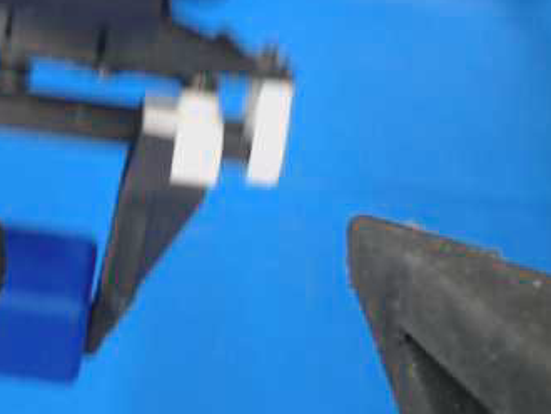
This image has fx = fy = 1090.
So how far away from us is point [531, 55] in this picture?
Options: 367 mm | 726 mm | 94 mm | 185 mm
726 mm
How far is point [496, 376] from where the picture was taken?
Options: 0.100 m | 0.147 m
0.100 m
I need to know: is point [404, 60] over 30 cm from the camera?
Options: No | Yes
Yes
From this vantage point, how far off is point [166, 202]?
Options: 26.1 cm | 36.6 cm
26.1 cm
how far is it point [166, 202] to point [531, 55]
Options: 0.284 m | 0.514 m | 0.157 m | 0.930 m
0.514 m
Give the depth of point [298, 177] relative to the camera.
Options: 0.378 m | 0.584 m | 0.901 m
0.584 m
